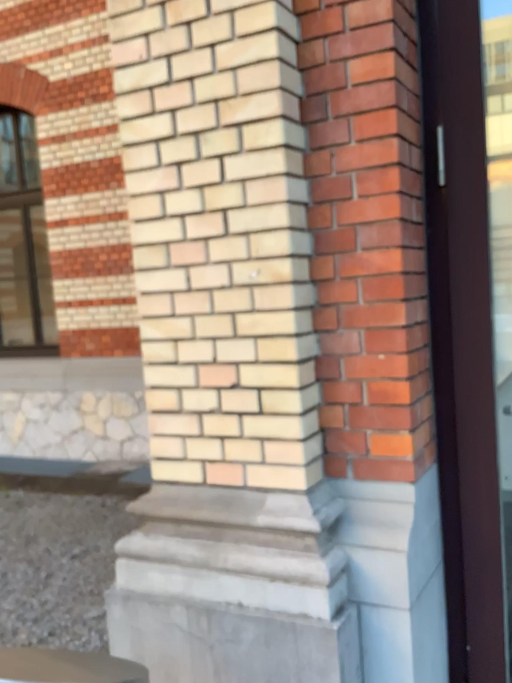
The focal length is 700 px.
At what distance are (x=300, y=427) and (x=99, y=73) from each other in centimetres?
117

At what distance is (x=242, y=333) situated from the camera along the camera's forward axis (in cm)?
191

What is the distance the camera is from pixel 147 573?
204cm

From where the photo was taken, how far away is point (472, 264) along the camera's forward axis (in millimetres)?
1948

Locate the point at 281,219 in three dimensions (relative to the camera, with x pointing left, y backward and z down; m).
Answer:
(-0.06, -1.82, -0.32)

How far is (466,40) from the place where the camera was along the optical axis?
6.36ft

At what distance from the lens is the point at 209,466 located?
79.2 inches

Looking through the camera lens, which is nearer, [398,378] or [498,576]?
[398,378]

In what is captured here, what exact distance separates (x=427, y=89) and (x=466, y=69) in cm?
12

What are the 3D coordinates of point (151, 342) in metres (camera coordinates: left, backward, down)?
(0.31, -2.07, 0.00)

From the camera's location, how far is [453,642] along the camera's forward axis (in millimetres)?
2067

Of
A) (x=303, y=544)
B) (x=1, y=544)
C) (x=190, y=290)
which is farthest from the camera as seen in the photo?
(x=1, y=544)

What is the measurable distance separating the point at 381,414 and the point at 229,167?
0.78 metres

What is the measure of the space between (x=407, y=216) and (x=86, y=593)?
10.1 ft

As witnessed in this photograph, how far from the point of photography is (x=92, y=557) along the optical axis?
446cm

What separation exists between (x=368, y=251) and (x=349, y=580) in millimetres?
855

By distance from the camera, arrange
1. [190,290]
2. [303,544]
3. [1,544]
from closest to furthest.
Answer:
[303,544], [190,290], [1,544]

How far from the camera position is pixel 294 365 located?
186 cm

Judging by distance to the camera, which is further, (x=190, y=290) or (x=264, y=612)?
(x=190, y=290)

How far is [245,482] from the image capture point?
195 cm

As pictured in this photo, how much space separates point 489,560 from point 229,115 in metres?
1.45

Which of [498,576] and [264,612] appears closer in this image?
[264,612]

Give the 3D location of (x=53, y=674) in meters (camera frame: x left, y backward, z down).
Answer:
(0.37, -1.27, 0.60)
